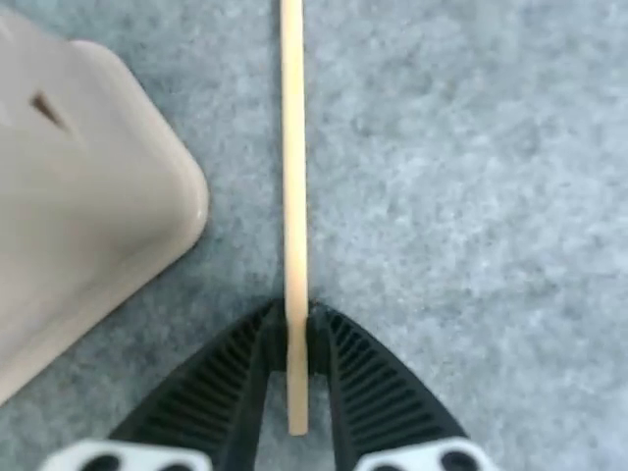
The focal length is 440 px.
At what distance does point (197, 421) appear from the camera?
8.6cm

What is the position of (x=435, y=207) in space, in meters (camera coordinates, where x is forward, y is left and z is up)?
(0.138, -0.035, 0.009)

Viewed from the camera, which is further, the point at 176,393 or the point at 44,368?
the point at 44,368

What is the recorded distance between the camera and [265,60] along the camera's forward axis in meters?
0.144

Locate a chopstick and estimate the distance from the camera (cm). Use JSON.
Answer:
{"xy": [290, 148], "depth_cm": 13.8}

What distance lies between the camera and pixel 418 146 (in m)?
0.137

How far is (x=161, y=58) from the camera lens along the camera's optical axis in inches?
5.90

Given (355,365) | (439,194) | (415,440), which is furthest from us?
(439,194)

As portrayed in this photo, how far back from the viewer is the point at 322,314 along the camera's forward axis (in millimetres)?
124

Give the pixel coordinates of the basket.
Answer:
[98,187]

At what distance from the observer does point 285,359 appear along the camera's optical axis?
124 mm

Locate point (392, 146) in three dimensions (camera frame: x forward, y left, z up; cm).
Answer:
(13.9, -2.2, 2.8)

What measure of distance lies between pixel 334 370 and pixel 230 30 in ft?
0.366

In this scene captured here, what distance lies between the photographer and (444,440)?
0.271 feet

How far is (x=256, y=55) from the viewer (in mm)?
144

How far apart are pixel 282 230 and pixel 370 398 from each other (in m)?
0.069

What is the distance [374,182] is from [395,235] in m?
0.018

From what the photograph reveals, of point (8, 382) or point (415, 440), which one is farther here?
point (8, 382)

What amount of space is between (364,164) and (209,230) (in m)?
0.058
